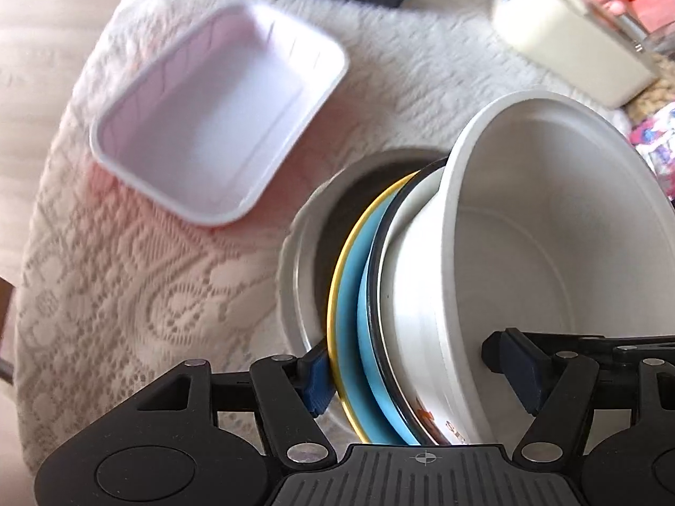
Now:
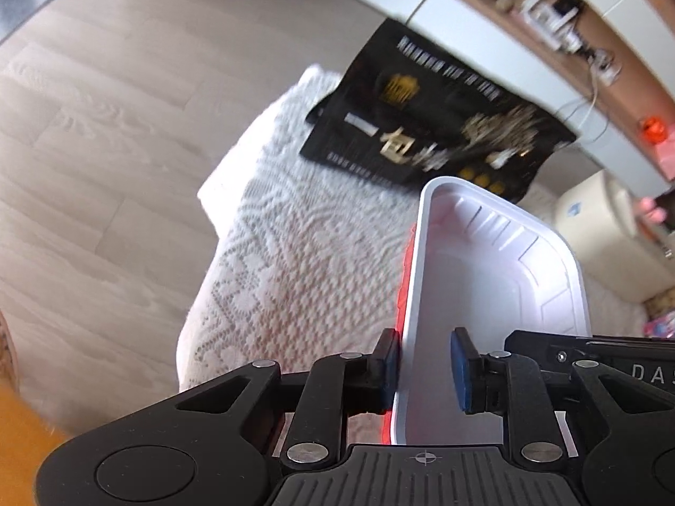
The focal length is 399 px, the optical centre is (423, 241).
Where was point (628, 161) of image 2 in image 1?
hidden
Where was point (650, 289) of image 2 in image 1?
[626, 87]
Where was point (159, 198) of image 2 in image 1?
hidden
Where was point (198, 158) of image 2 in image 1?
hidden
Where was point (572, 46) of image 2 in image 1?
out of view
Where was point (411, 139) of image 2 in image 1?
out of view
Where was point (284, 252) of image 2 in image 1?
[143, 50]
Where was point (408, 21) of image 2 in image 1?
out of view
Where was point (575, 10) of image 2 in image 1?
out of view
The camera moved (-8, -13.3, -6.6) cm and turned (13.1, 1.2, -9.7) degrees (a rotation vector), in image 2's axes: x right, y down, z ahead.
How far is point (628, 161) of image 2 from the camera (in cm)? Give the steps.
In image 1: hidden, so can't triangulate
Depth by eye ≈ 188.7 cm
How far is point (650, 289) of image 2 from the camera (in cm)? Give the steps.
In image 1: (626, 87)
Lens distortion: too large to triangulate
Depth by eye ≈ 57.4 cm
